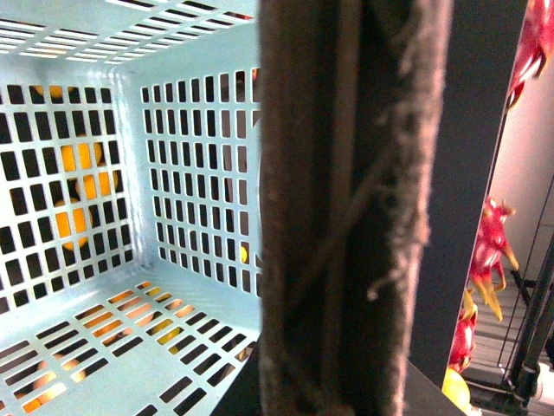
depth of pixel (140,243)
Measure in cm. 35.6
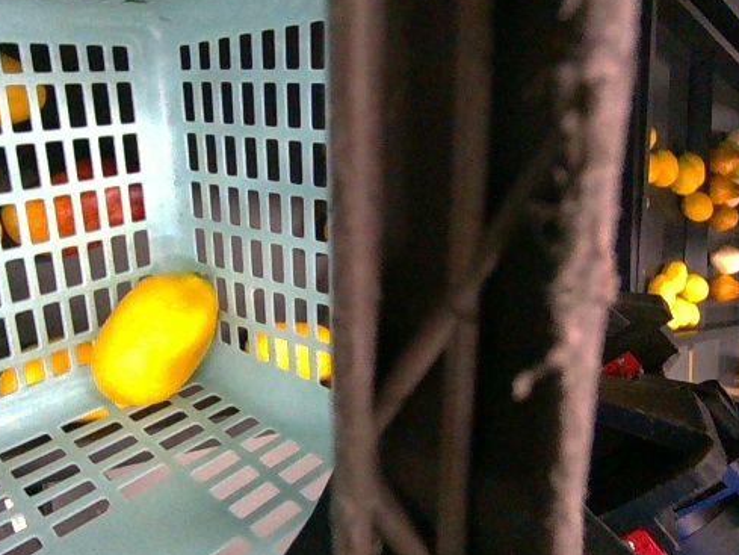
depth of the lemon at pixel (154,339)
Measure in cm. 31.8
